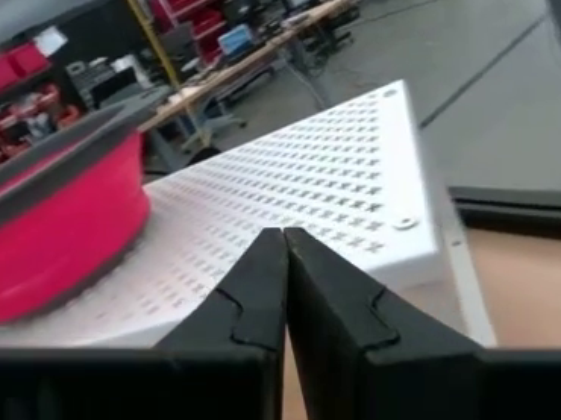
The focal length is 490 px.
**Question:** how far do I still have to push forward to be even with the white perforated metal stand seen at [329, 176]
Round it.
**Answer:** 6 inches

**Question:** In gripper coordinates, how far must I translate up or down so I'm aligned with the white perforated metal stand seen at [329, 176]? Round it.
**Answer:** Down 2 inches

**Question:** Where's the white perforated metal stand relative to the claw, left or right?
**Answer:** Right

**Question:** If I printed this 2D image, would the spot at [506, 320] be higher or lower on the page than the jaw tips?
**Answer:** Lower

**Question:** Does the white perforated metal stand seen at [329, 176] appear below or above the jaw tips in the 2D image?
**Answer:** Above

